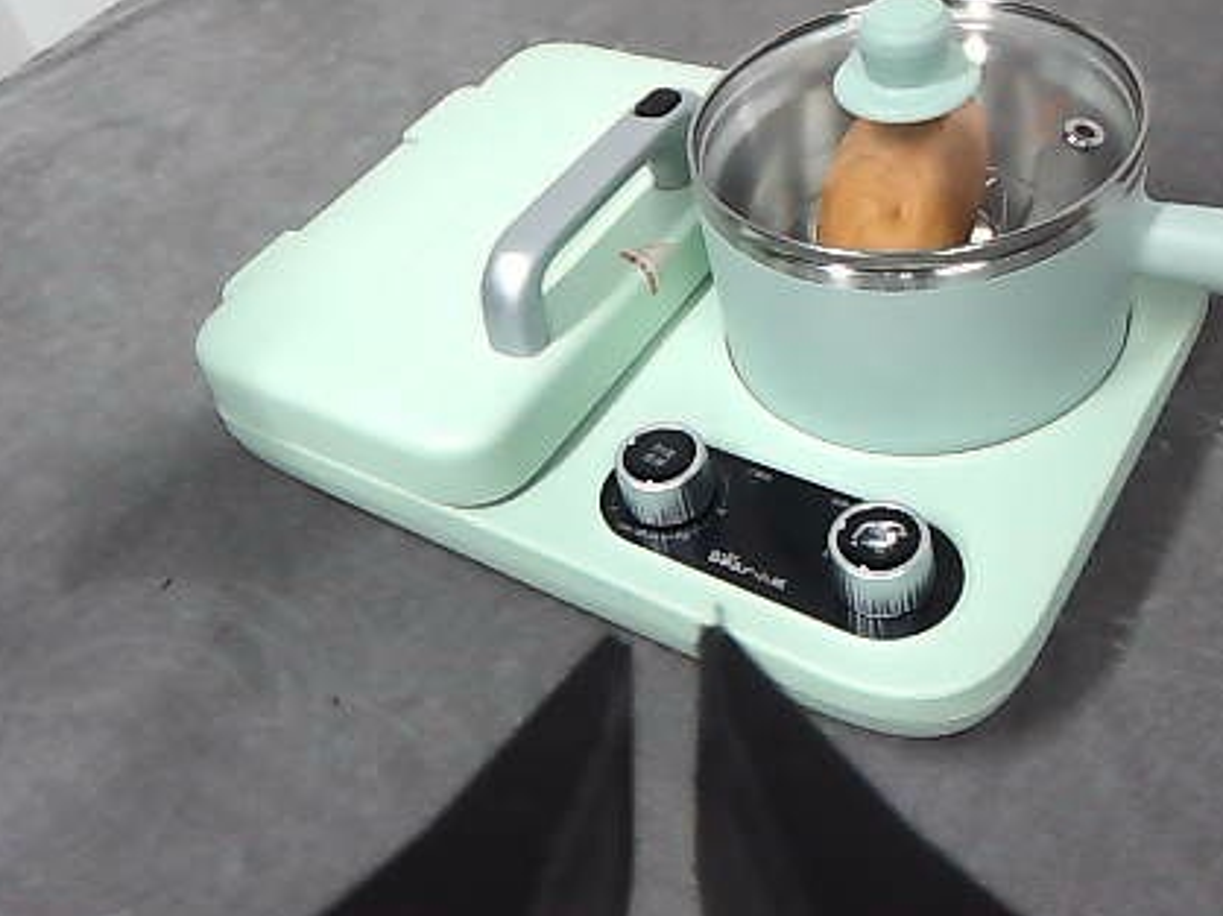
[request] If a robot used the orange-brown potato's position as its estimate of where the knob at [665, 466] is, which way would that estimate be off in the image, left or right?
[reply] right
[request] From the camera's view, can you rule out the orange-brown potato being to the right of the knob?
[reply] no
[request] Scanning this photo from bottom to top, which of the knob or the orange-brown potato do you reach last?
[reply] the orange-brown potato
